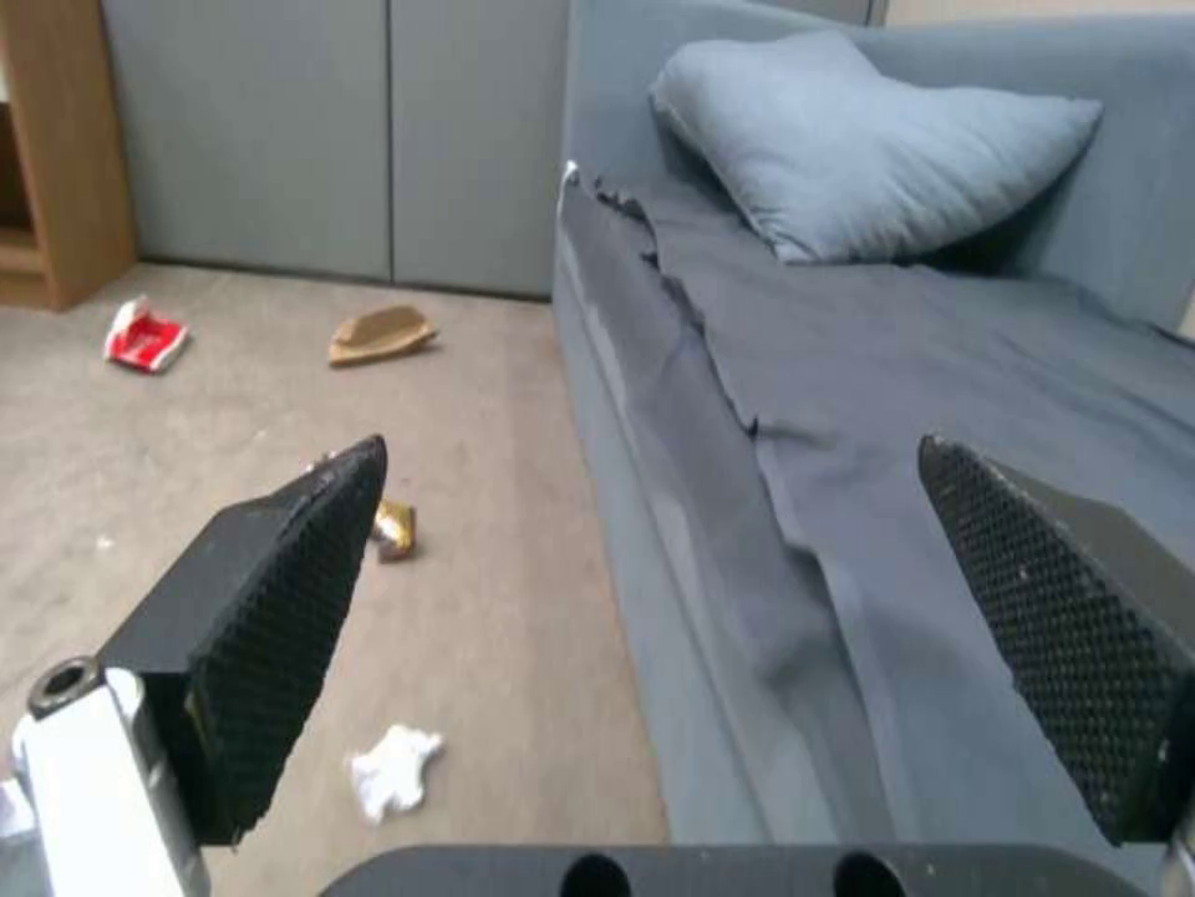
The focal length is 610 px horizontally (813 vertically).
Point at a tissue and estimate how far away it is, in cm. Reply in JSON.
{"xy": [395, 768], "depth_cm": 52.5}
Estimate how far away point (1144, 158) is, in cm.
75.0
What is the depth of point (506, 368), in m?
1.232
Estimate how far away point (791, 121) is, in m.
0.843
